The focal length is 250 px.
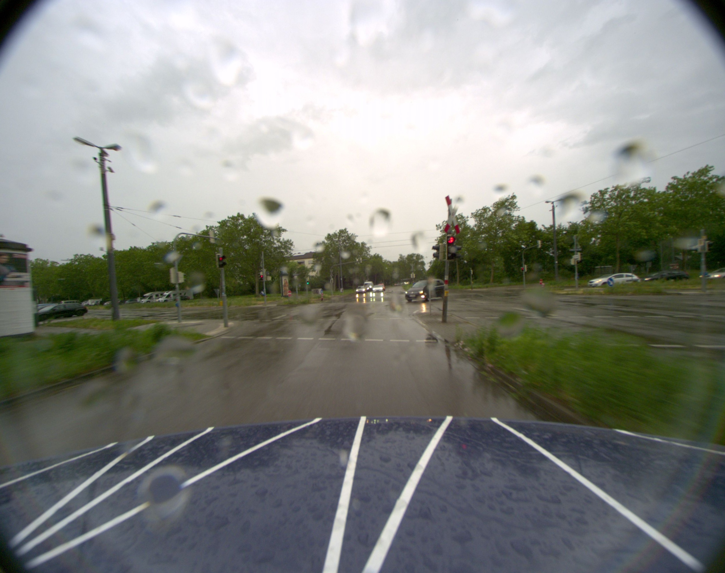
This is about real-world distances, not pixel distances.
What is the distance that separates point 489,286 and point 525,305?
93.8 feet

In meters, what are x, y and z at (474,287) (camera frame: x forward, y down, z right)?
(40.38, -0.35, 17.55)

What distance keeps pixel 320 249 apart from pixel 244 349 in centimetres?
4830

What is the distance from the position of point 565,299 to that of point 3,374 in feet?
70.3

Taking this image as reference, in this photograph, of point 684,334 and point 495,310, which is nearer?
point 684,334

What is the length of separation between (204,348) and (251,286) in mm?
68179

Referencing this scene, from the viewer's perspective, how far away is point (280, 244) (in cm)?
4743

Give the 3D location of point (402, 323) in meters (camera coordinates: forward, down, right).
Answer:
(10.18, 1.36, 1.54)

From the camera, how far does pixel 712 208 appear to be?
32312mm

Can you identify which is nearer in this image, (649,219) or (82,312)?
(82,312)

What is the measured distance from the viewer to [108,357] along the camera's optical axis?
5189mm

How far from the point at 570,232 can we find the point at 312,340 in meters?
53.5

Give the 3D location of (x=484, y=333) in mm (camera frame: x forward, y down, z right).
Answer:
(7746, 1331, 3667)

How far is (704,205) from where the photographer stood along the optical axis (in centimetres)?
3174

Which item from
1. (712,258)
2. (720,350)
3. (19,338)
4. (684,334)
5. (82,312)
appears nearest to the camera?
(720,350)

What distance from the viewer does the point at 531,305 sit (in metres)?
13.5

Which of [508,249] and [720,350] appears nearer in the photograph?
[720,350]

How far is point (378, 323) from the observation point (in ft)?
34.5

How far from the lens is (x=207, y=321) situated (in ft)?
49.3

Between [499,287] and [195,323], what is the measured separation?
36956 mm

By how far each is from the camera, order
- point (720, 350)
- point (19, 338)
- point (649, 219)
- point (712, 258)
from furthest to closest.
point (712, 258), point (649, 219), point (19, 338), point (720, 350)

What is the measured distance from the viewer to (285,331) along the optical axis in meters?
9.88

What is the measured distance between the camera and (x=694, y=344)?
567 cm
